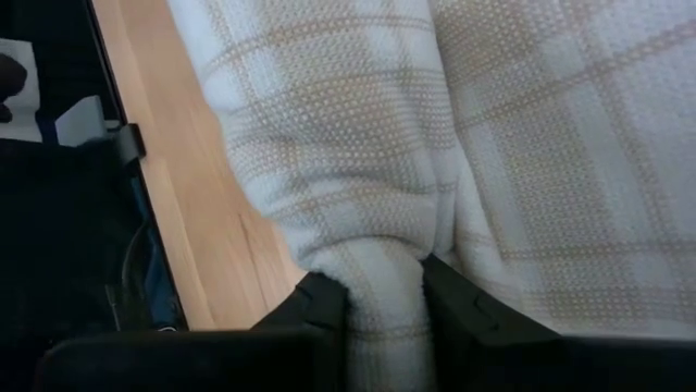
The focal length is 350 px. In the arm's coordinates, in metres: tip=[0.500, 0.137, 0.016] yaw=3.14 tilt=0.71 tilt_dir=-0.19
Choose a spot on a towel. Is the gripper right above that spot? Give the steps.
Towel: pixel (382, 272)
Spot straight below the gripper: (406, 245)
Gap right in the image ≈ 0.017 m (measured in the arm's xy plane; from this camera angle, the point appears left of the landing spot)
Gap up in the image ≈ 0.009 m (measured in the arm's xy plane; from this camera angle, the point appears below the landing spot)
Image right, in the arm's axes = (cos(yaw), sin(yaw)) = (cos(3.14), sin(3.14)) = (-1.000, 0.002)
Image up, in the arm's axes = (-sin(yaw), cos(yaw)) = (-0.002, -1.000)
Move = gap right × image right + gap up × image up = 0.017 × (-1.000, 0.002) + 0.009 × (-0.002, -1.000) = (-0.017, -0.009) m
New position = tip + move = (0.500, 0.137) + (-0.017, -0.009) = (0.483, 0.128) m
Length of the move = √((-0.017)² + (-0.009)²) = 0.019 m
Lined up (within 0.02 m)? 0.019 < 0.02, so yes
